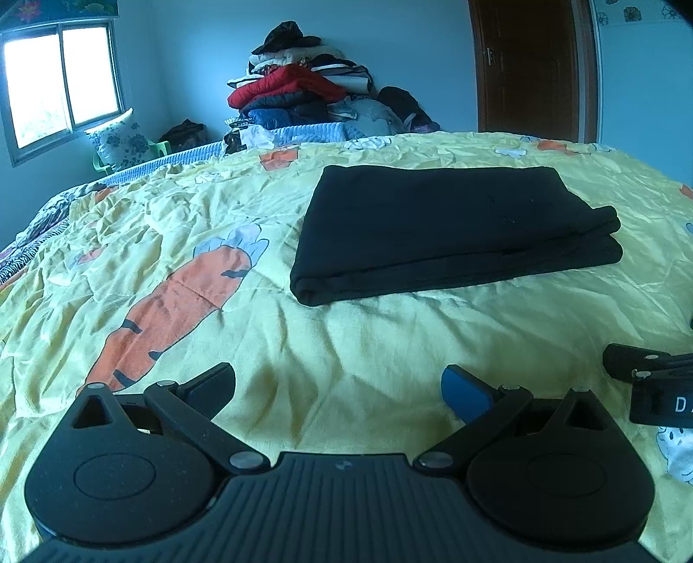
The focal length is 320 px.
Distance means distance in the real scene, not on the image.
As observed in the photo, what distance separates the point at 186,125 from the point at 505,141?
2.687m

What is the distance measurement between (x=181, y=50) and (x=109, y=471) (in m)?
3.188

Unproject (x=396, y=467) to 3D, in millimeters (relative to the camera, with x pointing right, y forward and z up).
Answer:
(11, 60, -37)

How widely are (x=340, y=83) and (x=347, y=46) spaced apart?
503 mm

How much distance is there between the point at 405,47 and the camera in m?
1.827

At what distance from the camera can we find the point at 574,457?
0.052m

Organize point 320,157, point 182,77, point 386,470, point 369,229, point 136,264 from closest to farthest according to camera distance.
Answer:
point 386,470 → point 369,229 → point 136,264 → point 320,157 → point 182,77

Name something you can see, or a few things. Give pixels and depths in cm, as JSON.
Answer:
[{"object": "black pants", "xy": [451, 230], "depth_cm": 21.7}, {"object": "yellow bedspread", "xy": [390, 338], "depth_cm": 17.5}]

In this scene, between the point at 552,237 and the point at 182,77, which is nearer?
the point at 552,237

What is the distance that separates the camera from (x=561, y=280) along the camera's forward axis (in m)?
0.194

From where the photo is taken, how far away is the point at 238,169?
1.843 ft

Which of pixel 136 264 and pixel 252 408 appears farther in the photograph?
pixel 136 264

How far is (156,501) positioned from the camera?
0.043 meters

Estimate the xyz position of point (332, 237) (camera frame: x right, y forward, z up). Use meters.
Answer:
(-0.008, 0.234, 0.039)

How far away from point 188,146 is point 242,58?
0.851m

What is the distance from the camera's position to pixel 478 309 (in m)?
0.184

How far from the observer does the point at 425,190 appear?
0.946 ft

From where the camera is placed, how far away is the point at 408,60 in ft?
6.183
